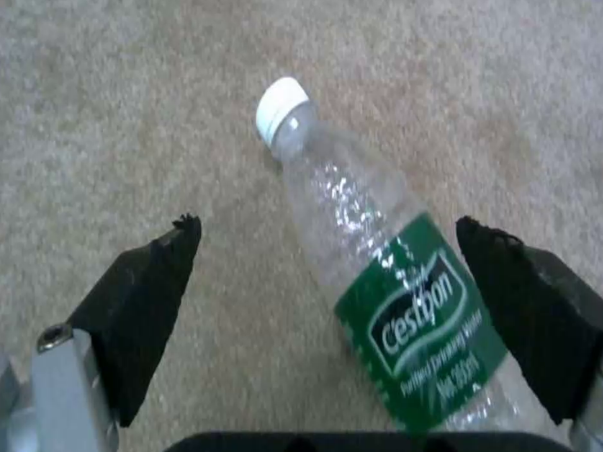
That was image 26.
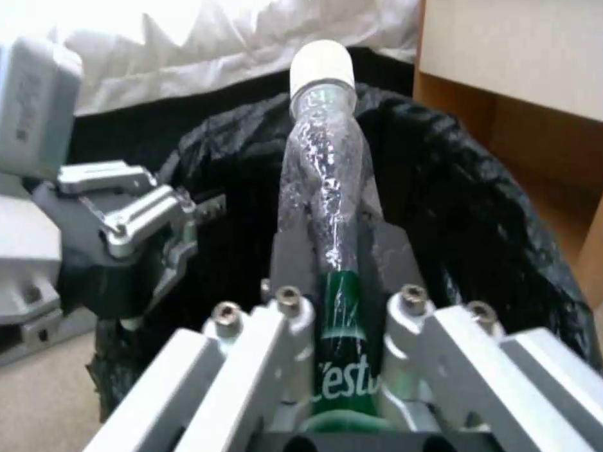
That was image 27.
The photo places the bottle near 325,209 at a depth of 130 millimetres.
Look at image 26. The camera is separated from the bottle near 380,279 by 132 millimetres.
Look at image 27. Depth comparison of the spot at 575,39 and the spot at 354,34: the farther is the spot at 354,34.
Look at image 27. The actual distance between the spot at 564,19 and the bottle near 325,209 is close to 525 millimetres.
